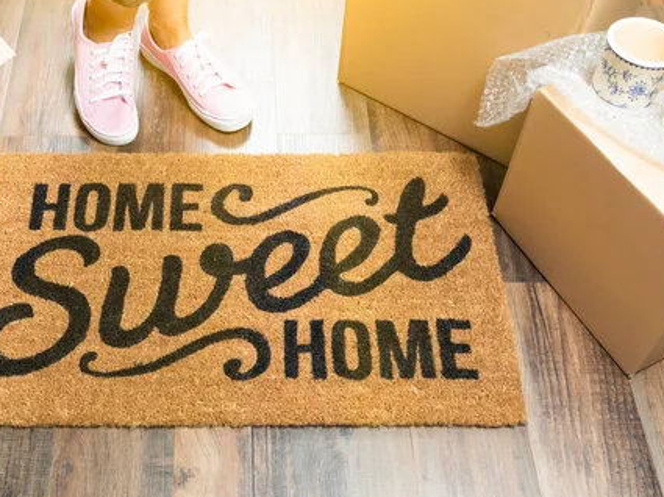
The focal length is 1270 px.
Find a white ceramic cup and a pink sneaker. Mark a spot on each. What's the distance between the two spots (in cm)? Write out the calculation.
White ceramic cup: at (636, 63), depth ≈ 147.4 cm
Pink sneaker: at (103, 82), depth ≈ 179.9 cm
Offset across the image ≈ 65.6 cm
Depth offset = 179.9 - 147.4 = 32.5 cm
Straight-line distance = sqrt(offset across the image^2 + depth offset^2) = sqrt(65.6^2 + 32.5^2) = 73.2 cm
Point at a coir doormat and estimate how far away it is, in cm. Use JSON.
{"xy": [238, 294], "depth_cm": 162.8}
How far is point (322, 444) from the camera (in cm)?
152.4
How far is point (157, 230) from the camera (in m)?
1.687
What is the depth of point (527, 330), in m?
1.618
